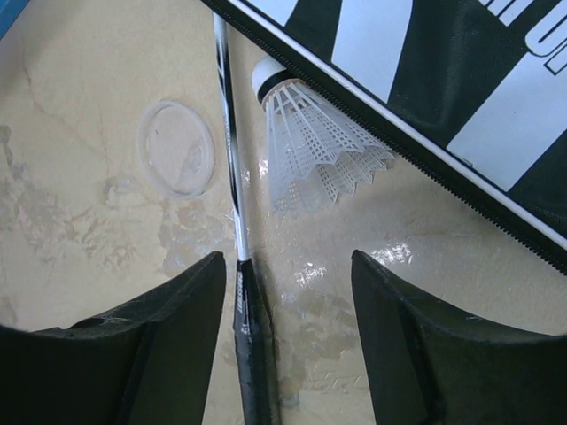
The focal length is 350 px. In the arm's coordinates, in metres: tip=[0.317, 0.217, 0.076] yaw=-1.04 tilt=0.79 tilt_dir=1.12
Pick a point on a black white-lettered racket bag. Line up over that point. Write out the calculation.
Black white-lettered racket bag: at (425, 81)
Going straight down, the gripper lands at: (340, 226)
Gap right in the image: about 0.045 m
Gap up in the image: about 0.073 m
Image right, in the arm's axes = (cos(yaw), sin(yaw)) = (cos(-1.04), sin(-1.04)) = (0.506, -0.862)
Image up, in the arm's axes = (-sin(yaw), cos(yaw)) = (0.862, 0.506)
Move = gap right * image right + gap up * image up = 0.045 * (0.506, -0.862) + 0.073 * (0.862, 0.506) = (0.086, -0.002) m
New position = tip + move = (0.317, 0.217) + (0.086, -0.002) = (0.403, 0.215) m
Length of the move = sqrt(0.086^2 + (-0.002)^2) = 0.086 m
Lined up before the move (within 0.02 m)? 0.086 >= 0.02, so no
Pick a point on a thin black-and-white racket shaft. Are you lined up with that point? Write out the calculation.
Thin black-and-white racket shaft: at (232, 177)
Going straight down, the gripper lands at: (340, 226)
Gap right in the image: about -0.063 m
Gap up in the image: about 0.028 m
Image right, in the arm's axes = (cos(yaw), sin(yaw)) = (cos(-1.04), sin(-1.04)) = (0.506, -0.862)
Image up, in the arm's axes = (-sin(yaw), cos(yaw)) = (0.862, 0.506)
Move = gap right * image right + gap up * image up = -0.063 * (0.506, -0.862) + 0.028 * (0.862, 0.506) = (-0.008, 0.068) m
New position = tip + move = (0.317, 0.217) + (-0.008, 0.068) = (0.309, 0.285) m
Length of the move = sqrt((-0.008)^2 + 0.068^2) = 0.068 m
Lined up (within 0.02 m)? 0.068 >= 0.02, so no
